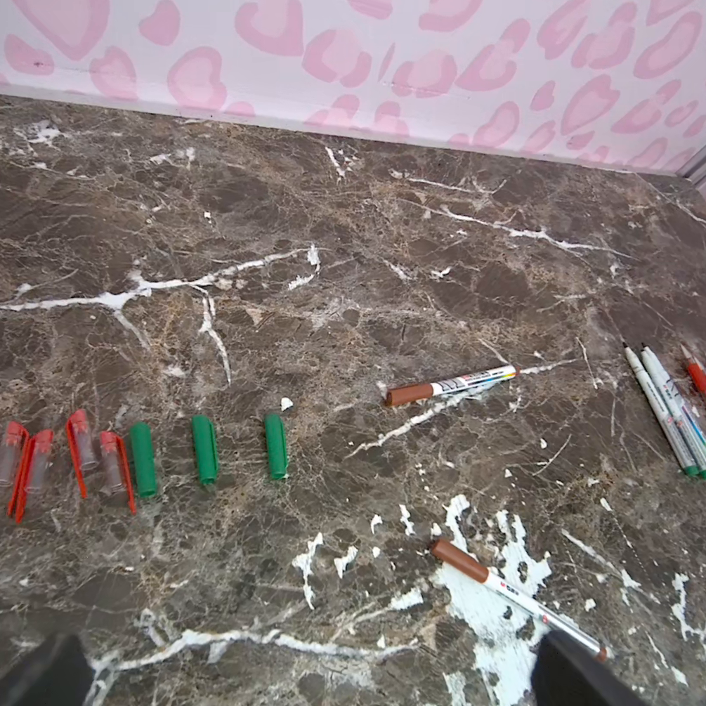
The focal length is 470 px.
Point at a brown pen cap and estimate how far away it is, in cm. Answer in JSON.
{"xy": [442, 548], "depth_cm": 32.7}
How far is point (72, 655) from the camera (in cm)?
9.1
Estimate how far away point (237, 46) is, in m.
0.448
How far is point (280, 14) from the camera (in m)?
0.435
